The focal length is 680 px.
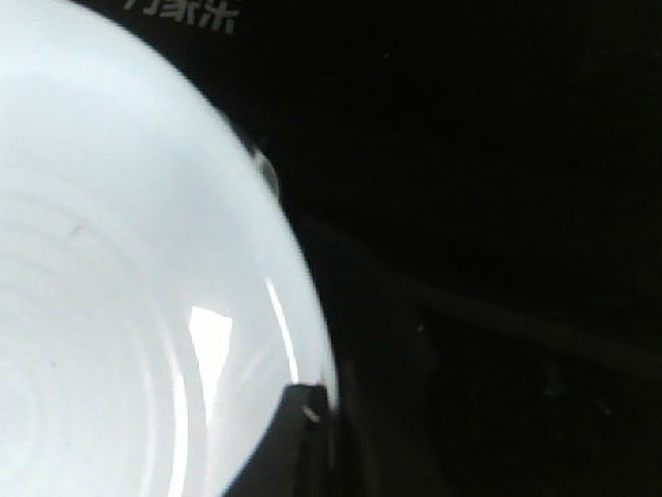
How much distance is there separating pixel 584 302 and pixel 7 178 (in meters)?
0.154

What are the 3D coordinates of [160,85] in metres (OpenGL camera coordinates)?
(-0.034, 0.033, -0.138)

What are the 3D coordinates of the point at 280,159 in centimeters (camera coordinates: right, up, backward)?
(-1.7, 3.0, -22.7)

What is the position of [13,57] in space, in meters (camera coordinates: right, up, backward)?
(-0.067, 0.040, -0.144)

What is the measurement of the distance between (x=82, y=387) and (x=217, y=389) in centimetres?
3.0

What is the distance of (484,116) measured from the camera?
0.213 metres

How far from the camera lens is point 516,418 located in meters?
0.196

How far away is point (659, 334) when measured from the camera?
0.626 feet

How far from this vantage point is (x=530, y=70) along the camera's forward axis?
21.3 centimetres

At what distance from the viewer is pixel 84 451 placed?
14.5 cm

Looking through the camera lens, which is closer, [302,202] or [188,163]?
[188,163]

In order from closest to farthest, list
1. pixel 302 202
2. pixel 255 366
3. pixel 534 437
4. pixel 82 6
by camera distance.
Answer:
pixel 255 366, pixel 534 437, pixel 302 202, pixel 82 6

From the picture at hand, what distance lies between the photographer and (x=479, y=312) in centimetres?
20.3

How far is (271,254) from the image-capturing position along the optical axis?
0.134 metres

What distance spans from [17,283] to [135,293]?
27mm

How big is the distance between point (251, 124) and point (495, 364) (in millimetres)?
111

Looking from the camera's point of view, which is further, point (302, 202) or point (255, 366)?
point (302, 202)

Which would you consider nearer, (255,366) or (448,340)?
(255,366)

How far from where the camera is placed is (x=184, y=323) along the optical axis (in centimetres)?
14.4

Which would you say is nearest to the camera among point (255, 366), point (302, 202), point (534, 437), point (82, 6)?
point (255, 366)

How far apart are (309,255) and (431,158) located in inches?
1.94

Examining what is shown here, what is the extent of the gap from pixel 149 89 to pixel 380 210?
95 millimetres

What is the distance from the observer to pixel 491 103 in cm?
21.4
